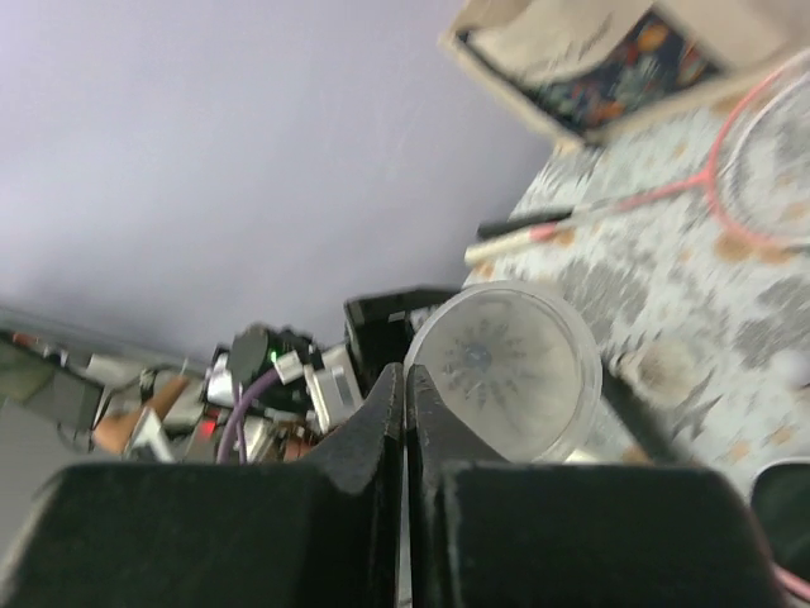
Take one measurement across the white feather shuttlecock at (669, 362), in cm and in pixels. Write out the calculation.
Physical span ≈ 7.0 cm
Edges: (636, 393), (688, 345)
Span in pixels = sqrt((688 - 636)^2 + (393 - 345)^2) = 71 px
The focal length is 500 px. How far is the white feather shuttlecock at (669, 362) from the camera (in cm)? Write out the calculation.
Depth = focal length * physical span / span in pixels = 500 * 7.0 / 71 = 49.3 cm
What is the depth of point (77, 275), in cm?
79.2
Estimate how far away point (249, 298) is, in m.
0.88
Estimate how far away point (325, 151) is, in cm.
77.1
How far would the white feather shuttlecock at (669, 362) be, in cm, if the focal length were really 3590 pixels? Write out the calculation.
Depth = focal length * physical span / span in pixels = 3590 * 7.0 / 71 = 353.9 cm
